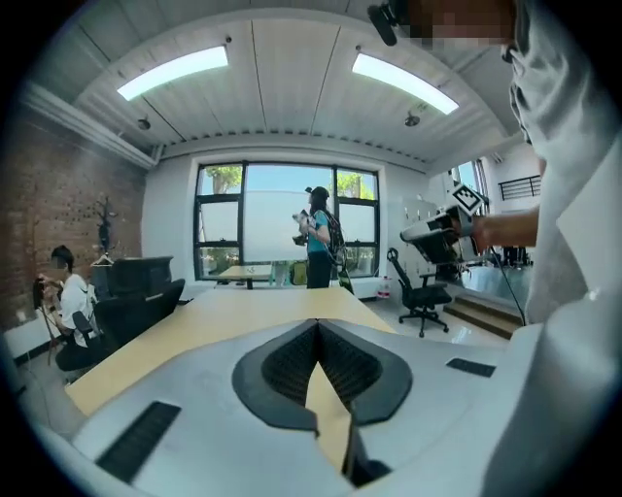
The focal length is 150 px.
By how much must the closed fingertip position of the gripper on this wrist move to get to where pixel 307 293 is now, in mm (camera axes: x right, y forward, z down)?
(-37, 778, 239)

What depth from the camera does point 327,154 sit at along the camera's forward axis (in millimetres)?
2048

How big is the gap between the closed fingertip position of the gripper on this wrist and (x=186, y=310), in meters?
0.812

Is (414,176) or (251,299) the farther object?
(414,176)

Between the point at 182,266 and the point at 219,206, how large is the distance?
1.063 metres

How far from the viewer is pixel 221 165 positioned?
196.3cm

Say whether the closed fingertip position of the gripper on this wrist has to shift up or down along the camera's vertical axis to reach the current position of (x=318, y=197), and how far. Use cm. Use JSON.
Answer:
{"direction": "up", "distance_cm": 51.6}

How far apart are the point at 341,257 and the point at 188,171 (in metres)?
2.429

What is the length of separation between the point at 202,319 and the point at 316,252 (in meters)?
0.961

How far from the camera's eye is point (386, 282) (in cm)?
240.3

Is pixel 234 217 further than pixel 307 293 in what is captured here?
Yes

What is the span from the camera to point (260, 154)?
1.916 m

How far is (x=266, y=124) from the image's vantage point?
5.196ft

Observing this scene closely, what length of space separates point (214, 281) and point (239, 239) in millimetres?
766

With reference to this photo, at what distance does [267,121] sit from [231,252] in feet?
6.442

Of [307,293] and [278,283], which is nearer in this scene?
[307,293]

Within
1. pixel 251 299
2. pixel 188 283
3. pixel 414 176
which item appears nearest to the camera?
pixel 251 299

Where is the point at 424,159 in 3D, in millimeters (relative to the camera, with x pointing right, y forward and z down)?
(2232, 2252, -1745)

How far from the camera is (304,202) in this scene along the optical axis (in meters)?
2.347

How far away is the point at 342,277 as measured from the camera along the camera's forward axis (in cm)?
141.6

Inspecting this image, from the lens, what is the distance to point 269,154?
6.349 feet

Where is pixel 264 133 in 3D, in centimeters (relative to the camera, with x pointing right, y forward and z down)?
(-68.5, 175.9, -164.5)

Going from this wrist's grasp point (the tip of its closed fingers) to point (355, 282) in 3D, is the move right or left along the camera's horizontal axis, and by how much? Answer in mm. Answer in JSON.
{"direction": "right", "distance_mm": 709}

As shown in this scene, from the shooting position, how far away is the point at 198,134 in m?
1.468

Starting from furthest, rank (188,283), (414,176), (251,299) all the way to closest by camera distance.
(414,176), (188,283), (251,299)

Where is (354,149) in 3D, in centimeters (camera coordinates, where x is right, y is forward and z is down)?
(67.2, 205.5, -155.6)

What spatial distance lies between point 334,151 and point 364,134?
0.534 meters
